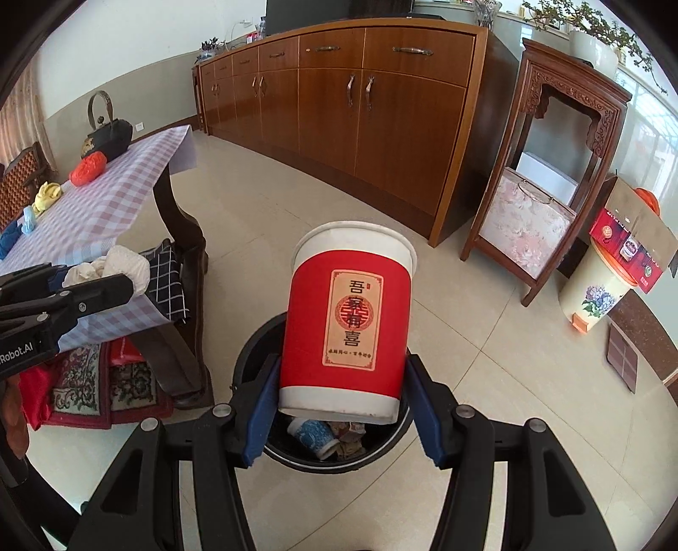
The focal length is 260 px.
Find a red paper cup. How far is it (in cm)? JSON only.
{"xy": [344, 347], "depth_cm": 9.2}
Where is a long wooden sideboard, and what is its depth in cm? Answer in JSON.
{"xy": [394, 112], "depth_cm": 67.9}
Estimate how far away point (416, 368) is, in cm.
10.2
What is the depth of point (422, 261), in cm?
82.3
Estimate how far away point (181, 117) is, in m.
1.90
